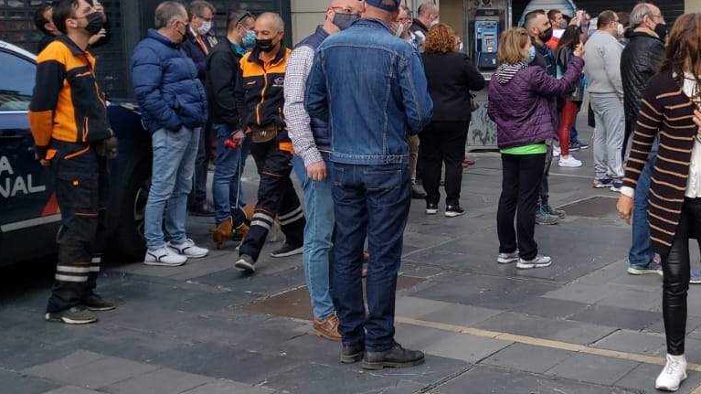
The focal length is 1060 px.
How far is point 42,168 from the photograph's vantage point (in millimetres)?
6925

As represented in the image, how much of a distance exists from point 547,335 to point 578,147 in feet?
28.5

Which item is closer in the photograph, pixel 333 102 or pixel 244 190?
pixel 333 102

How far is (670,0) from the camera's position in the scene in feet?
66.4

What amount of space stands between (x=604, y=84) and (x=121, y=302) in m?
5.17

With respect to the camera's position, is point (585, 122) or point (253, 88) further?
point (585, 122)

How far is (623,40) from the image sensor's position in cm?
1147

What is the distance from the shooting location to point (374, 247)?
5.37m

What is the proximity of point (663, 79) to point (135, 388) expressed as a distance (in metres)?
2.92

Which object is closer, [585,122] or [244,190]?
[244,190]

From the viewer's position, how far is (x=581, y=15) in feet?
37.9

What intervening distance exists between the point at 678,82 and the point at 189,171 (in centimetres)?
413

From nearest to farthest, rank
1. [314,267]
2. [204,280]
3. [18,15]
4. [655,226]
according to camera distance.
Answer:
[655,226], [314,267], [204,280], [18,15]

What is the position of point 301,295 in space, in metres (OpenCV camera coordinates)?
(-0.30, 0.62, 6.93)

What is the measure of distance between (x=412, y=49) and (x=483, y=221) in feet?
13.3

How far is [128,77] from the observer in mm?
11898

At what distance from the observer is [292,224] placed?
8172 millimetres

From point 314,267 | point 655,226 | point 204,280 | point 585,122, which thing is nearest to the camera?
point 655,226

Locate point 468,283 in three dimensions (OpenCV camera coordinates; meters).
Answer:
(0.79, 0.58, 7.09)

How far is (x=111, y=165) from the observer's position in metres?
7.81

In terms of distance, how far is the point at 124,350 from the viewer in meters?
5.93

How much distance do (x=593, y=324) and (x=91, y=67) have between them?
10.8ft

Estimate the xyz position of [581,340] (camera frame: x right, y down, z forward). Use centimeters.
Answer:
(125, 78, 570)
